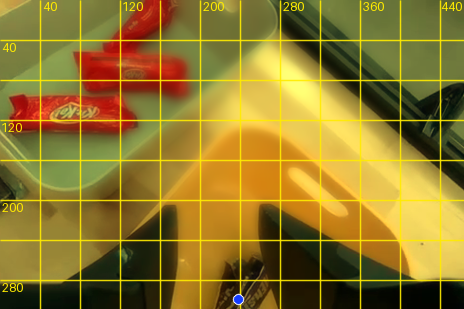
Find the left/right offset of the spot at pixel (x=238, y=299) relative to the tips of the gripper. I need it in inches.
Roughly 0.7 in to the right.
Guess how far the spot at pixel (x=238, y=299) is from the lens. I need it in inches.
About 8.1 in from the camera.
